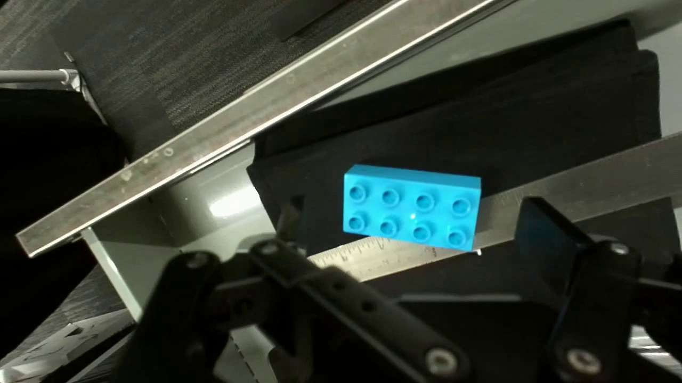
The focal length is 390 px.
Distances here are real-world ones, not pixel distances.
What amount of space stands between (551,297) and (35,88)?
5.087 ft

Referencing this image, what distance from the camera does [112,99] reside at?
4.276 feet

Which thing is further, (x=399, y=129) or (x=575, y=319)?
(x=399, y=129)

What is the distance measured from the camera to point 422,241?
0.633 ft

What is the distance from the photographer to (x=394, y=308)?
0.08m

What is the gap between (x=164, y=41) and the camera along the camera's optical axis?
1176 millimetres

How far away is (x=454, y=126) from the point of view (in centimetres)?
20.3

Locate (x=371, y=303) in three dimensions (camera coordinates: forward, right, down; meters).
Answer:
(0.084, 0.006, 0.024)

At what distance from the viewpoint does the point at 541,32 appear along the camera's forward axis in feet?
0.68

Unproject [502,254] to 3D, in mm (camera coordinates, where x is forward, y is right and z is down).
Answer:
(216, 88, 34)

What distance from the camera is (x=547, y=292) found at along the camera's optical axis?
0.22 meters

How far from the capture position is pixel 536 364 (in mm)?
76

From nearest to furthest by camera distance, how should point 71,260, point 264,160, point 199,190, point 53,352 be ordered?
point 264,160, point 199,190, point 71,260, point 53,352

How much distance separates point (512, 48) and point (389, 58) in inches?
3.31

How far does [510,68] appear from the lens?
192 mm

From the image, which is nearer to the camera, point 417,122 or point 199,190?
point 417,122

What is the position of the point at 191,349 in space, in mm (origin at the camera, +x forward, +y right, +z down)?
(78, -30, 31)

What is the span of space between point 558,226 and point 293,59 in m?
1.04

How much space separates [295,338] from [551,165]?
0.16 m

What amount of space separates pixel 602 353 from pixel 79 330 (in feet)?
6.41

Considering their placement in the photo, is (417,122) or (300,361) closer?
(300,361)

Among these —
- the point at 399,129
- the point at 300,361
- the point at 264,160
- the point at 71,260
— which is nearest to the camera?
the point at 300,361

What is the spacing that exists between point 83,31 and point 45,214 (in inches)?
24.52
